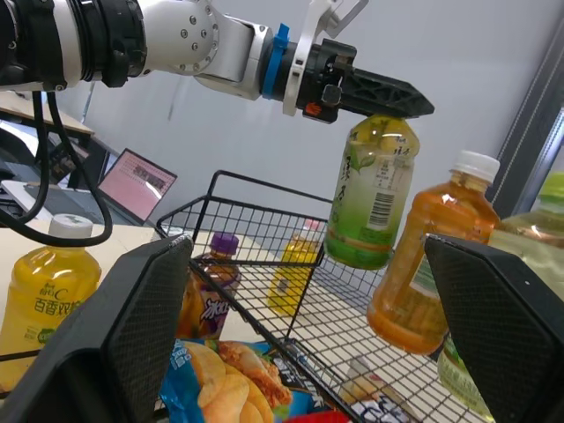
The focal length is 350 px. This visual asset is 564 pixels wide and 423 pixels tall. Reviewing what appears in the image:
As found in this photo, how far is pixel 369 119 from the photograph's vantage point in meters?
0.277

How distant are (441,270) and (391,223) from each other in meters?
0.182

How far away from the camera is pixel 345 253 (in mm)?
285

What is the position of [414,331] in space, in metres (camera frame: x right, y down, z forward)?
(0.089, 0.082, 0.239)

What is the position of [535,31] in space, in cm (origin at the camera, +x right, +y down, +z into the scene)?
(52.6, -38.5, 72.4)

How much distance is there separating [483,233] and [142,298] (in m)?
0.215

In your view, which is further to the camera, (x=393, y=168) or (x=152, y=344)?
(x=393, y=168)

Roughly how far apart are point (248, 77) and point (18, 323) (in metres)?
0.271

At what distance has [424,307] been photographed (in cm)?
23.3

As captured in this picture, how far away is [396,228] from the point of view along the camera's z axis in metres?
0.280

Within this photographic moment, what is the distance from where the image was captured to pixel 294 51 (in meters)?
0.286

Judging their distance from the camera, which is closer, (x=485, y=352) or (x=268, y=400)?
(x=485, y=352)

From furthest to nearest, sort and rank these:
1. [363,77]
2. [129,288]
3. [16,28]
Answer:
[363,77] → [16,28] → [129,288]

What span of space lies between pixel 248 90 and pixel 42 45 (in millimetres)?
152

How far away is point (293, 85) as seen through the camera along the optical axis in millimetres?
286

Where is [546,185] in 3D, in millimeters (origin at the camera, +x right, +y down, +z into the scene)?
(173, -18, 227)

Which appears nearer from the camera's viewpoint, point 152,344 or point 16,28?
point 152,344

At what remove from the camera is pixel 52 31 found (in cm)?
20.3

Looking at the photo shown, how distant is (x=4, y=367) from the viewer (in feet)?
0.878

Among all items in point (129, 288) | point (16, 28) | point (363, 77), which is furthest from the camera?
point (363, 77)

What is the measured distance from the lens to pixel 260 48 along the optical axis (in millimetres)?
289

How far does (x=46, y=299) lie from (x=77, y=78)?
16.7 centimetres
